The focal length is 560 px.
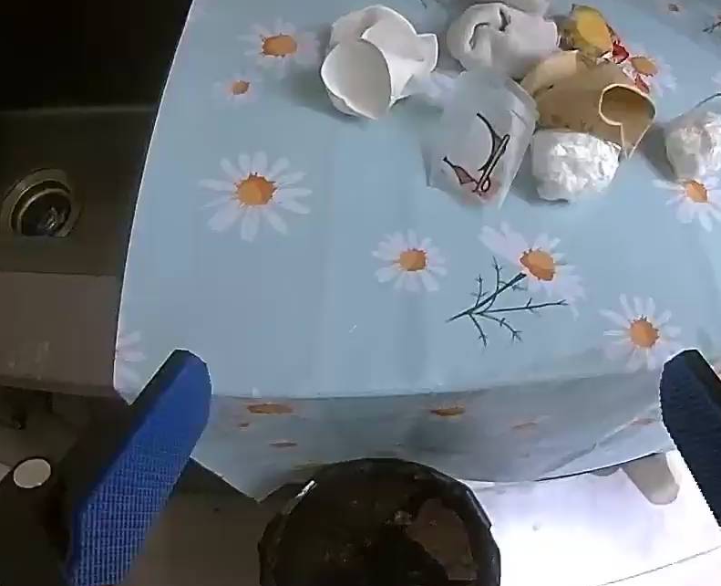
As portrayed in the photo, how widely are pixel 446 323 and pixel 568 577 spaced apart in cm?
99.6

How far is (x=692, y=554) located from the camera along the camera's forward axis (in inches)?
40.48

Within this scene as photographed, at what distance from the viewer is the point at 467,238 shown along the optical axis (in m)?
0.33

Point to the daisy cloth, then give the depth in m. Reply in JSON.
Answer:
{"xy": [345, 313], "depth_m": 0.302}

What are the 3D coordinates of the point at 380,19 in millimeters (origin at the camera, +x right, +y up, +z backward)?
(10, 186, -354)

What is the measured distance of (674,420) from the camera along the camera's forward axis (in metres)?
0.10

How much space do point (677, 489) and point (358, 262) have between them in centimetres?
113.1

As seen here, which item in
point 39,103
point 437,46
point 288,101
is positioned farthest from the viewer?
point 39,103

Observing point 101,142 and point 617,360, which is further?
point 101,142

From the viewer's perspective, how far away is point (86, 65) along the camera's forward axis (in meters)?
0.54

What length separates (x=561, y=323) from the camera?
304mm

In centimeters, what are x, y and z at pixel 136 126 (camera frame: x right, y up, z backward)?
(-26.3, 18.0, -59.2)

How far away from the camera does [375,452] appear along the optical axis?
1.690 ft

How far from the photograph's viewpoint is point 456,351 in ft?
0.97

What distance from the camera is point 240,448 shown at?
16.47 inches

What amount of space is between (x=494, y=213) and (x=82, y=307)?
25.1cm

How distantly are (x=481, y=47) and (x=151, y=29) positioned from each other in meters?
0.35

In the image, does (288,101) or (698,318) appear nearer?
(698,318)
